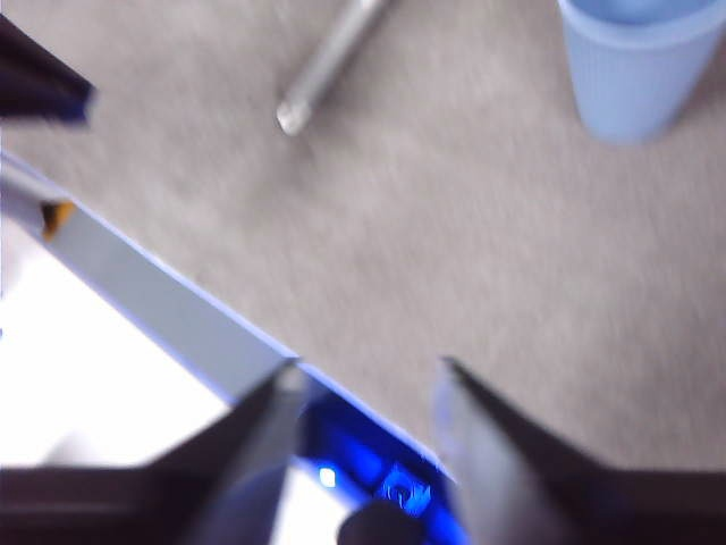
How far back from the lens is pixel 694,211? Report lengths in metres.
0.292

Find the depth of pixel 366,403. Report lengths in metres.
0.318

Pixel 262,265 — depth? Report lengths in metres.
0.375

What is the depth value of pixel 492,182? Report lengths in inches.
13.3

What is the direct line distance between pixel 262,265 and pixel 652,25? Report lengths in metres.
0.282

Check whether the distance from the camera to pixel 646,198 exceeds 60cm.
No

